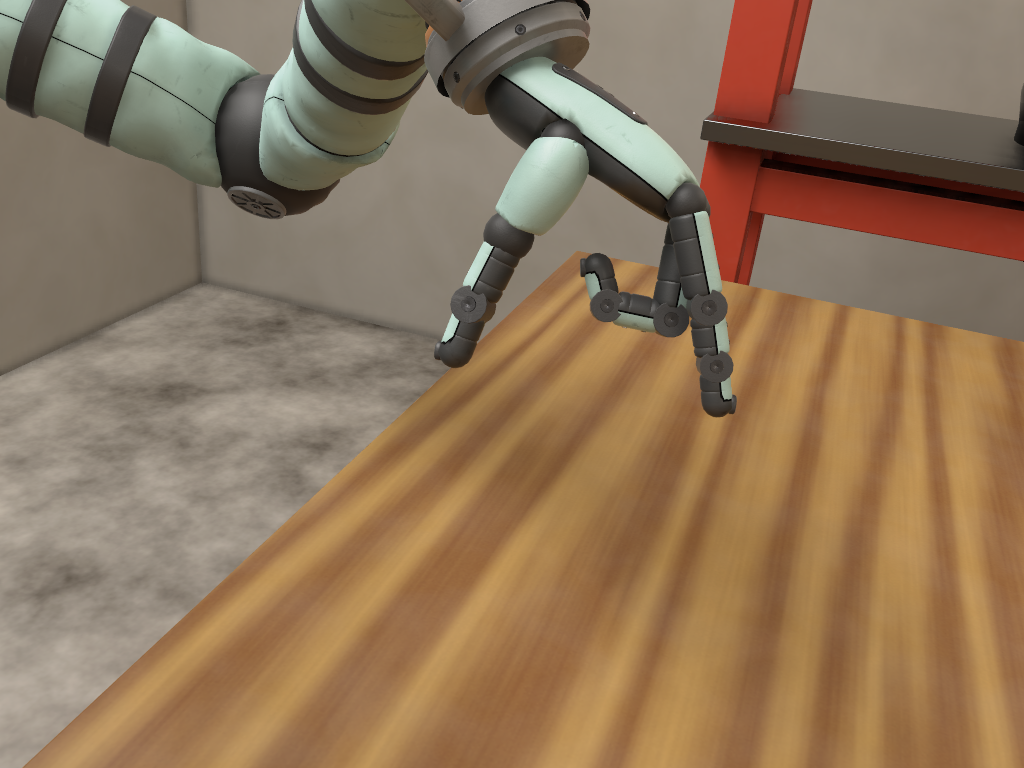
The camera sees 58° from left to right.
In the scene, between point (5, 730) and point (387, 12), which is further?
point (5, 730)

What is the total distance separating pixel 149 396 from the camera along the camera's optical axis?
238.4 centimetres

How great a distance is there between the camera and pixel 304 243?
291.6cm

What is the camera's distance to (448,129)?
8.528 feet

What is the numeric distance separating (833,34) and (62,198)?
201.0 centimetres

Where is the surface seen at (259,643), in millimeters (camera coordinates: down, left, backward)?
(127, 123, -450)

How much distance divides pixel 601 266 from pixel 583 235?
7.470 ft

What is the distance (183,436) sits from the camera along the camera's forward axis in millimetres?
2225

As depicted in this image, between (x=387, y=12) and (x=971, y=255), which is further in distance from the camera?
(x=971, y=255)

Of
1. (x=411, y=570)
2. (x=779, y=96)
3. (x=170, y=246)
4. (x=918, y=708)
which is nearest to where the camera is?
(x=918, y=708)

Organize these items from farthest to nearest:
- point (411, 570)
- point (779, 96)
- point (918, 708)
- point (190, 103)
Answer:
point (779, 96), point (190, 103), point (411, 570), point (918, 708)

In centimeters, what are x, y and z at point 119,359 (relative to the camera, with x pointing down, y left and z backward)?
(-6.8, 108.9, -255.4)

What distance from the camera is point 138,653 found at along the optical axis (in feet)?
5.187

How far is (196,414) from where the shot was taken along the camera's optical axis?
7.628 ft

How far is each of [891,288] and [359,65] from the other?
2189mm

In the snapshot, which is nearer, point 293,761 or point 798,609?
point 293,761

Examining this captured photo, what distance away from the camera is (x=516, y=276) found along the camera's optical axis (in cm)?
270.5

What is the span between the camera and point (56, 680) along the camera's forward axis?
4.956 feet

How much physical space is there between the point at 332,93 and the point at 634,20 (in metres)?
2.042

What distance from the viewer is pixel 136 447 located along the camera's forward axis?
7.091 ft

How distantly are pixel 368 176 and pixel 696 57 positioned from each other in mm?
1014

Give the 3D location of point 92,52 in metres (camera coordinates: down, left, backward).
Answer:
(-0.192, 0.242, -0.532)

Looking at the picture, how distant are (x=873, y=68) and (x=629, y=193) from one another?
2.126 m
